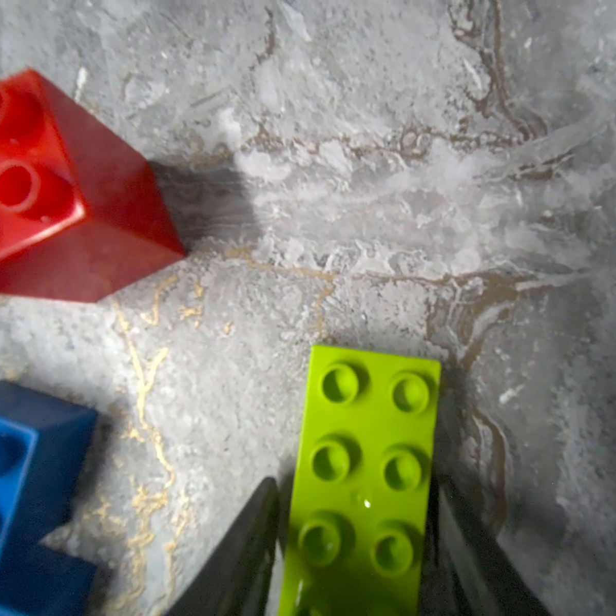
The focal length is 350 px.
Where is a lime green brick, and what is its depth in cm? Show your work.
Position in the image: (372, 394)
Opposite edges: (294, 480), (428, 493)
Size in pixels = sqrt((428 - 294)^2 + (493 - 480)^2) = 135 px
True size ≈ 3.1 cm
Distance = focal length * true size / size in pixels = 350 * 3.1 / 135 = 8.0 cm
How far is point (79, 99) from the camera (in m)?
0.105
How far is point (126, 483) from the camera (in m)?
0.099
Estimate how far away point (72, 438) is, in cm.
9.3
